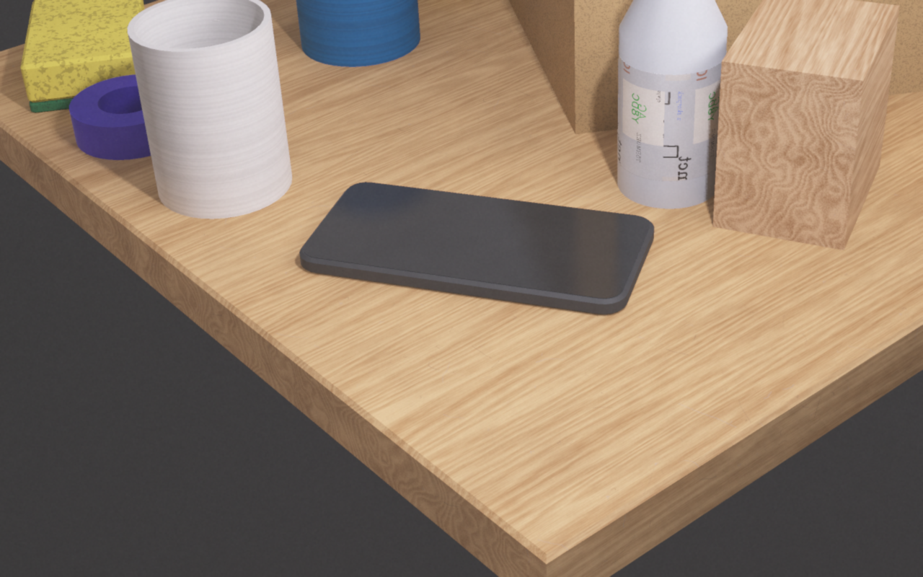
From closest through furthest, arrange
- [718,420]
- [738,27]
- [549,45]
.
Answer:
[718,420], [738,27], [549,45]

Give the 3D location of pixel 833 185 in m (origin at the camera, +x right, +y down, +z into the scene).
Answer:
(0.161, -0.045, 0.638)

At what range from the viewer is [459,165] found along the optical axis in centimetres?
73.5

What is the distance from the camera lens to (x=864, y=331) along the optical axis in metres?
0.603

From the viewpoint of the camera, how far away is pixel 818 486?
1.793 meters

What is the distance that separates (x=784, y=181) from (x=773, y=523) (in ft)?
3.822

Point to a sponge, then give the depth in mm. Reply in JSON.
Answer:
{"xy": [75, 48], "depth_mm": 806}

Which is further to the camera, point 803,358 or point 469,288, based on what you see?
point 469,288

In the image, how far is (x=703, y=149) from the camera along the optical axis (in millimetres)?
677

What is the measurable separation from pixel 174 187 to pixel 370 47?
7.01 inches

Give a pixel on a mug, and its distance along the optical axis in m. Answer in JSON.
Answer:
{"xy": [212, 105], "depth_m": 0.671}

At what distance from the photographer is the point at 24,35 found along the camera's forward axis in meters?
3.049

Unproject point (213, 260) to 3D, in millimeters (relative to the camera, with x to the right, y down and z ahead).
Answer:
(-114, -13, 673)

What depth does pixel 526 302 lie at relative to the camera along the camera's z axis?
0.629 metres

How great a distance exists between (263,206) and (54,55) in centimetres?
17.8

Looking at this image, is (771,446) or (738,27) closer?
(771,446)

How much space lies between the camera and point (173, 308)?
218.4 cm

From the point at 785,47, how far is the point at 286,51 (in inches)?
12.98

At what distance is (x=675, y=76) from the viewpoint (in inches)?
25.67
